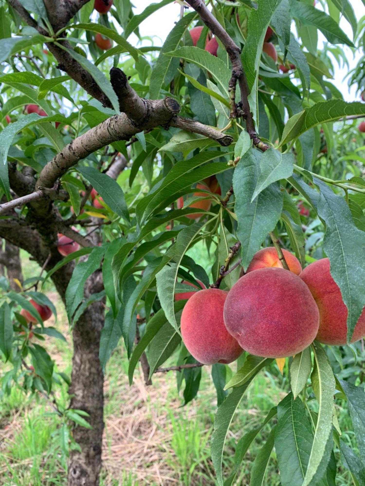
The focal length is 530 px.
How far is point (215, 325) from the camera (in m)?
0.470
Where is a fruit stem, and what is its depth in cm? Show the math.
Position in the image: (278, 250)
Edge pixels: (270, 231), (287, 269)
Size in the image = √((287 - 270)² + (269 - 231)²) = 42 px
True size ≈ 3.6 cm
Distance = focal length × true size / size in the image = 530 × 3.6 / 42 = 45.4 cm
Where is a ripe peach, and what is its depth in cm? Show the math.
Position in the image: (271, 313)
Edge pixels: (229, 291), (314, 335)
Size in the image = √((314 - 229)² + (335 - 291)²) = 96 px
True size ≈ 7.4 cm
Distance = focal length × true size / size in the image = 530 × 7.4 / 96 = 40.9 cm
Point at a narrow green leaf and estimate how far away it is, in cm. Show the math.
Position in the image: (107, 190)
Edge pixels: (80, 166), (129, 220)
Size in the image = √((129 - 80)² + (220 - 166)²) = 73 px
True size ≈ 7.3 cm
Distance = focal length × true size / size in the image = 530 × 7.3 / 73 = 53.0 cm
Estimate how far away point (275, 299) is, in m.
0.410
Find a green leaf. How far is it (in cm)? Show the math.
Position in the image: (256, 209)
Edge pixels: (245, 267), (251, 149)
Size in the image = √((251 - 245)² + (267 - 149)²) = 118 px
True size ≈ 8.1 cm
Distance = focal length × true size / size in the image = 530 × 8.1 / 118 = 36.4 cm
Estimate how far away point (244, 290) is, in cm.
42.4
